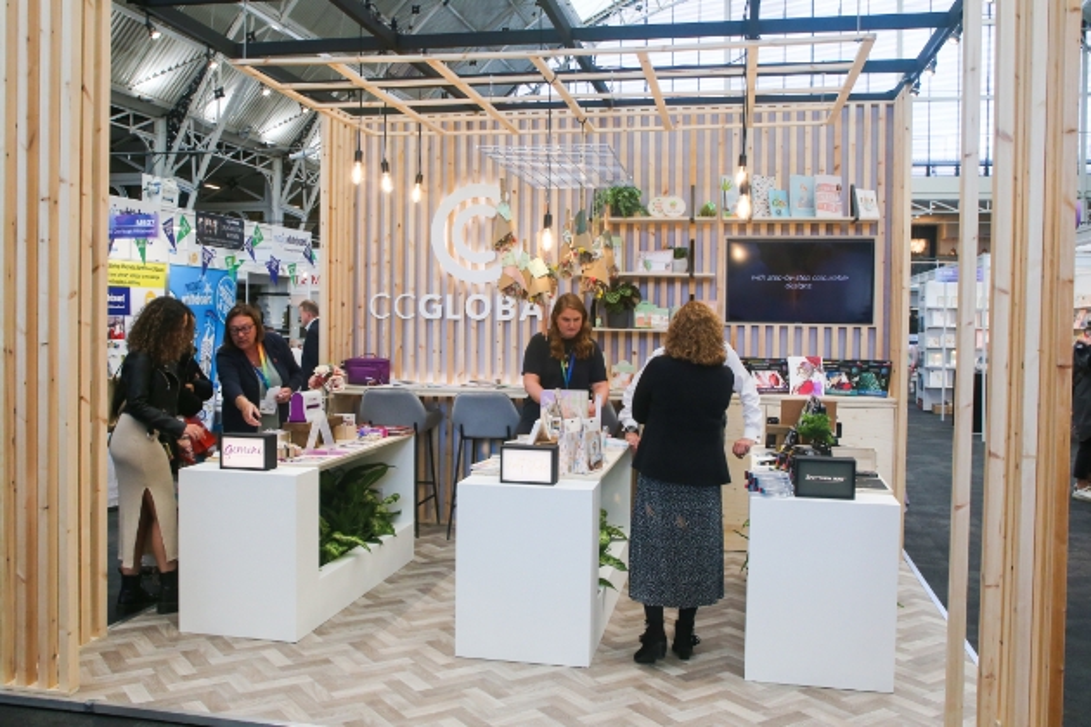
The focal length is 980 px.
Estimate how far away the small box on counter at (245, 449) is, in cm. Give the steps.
Opposite edges: (219, 450), (277, 450)
Real size ≈ 26.0 cm
Size in the image = 277 − 219 = 58 px
Depth = focal length × real size / size in the image = 980 × 26.0 / 58 = 439.3 cm
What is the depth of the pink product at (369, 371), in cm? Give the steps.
Opposite edges: (342, 367), (390, 367)
Real size ≈ 33.5 cm
Size in the image = 390 − 342 = 48 px
Depth = focal length × real size / size in the image = 980 × 33.5 / 48 = 684.0 cm
